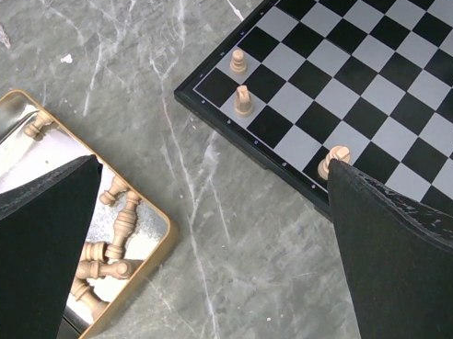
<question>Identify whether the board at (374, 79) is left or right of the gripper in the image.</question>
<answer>right</answer>
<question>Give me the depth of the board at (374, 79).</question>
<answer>~0.383 meters</answer>
